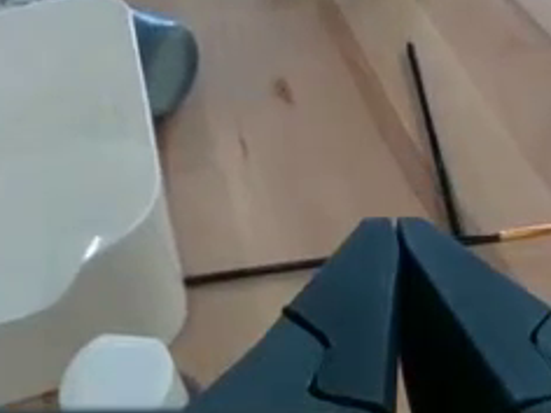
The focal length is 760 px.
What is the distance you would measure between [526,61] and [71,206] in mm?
233

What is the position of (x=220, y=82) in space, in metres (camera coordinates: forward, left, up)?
(0.395, 0.028, 0.065)

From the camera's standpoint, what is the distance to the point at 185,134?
37.6 centimetres

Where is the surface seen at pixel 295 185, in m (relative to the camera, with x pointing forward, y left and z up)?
(0.346, -0.009, 0.010)

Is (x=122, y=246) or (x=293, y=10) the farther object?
(x=293, y=10)

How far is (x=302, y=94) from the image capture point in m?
0.383

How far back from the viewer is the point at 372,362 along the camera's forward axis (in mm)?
67

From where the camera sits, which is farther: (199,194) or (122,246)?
(199,194)

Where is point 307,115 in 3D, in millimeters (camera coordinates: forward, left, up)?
(372, -16, 45)

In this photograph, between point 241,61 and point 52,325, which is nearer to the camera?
point 52,325

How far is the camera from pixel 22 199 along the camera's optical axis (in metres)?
0.358

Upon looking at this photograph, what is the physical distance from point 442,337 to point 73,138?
30.7 cm

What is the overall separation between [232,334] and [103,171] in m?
0.109

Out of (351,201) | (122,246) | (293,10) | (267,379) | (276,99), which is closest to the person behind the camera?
(267,379)

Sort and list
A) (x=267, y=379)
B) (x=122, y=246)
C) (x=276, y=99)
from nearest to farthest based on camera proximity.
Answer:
1. (x=267, y=379)
2. (x=122, y=246)
3. (x=276, y=99)

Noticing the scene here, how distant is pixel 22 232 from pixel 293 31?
6.91 inches

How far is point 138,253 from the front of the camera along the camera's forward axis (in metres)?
0.246

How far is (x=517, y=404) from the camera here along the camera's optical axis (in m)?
0.061

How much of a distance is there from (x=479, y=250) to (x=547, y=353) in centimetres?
25.1

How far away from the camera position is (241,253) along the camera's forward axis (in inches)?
12.85

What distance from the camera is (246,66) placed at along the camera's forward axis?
1.316 ft

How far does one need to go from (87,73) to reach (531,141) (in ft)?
0.666

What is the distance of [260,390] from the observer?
0.206 ft
